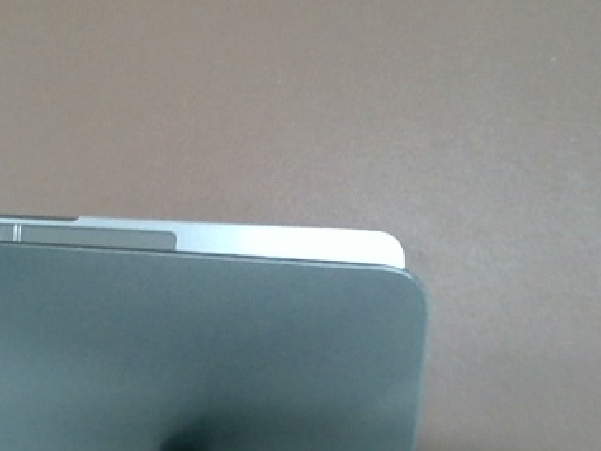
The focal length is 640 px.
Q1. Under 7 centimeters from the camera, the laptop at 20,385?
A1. No

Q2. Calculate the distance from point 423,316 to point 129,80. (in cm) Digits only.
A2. 16.8

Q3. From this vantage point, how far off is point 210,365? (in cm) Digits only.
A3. 15.4

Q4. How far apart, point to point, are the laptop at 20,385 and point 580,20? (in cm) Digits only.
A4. 23.0

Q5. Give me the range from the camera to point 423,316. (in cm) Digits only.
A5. 15.3

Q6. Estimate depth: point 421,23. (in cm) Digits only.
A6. 25.7

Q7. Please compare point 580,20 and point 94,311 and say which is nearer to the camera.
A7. point 94,311

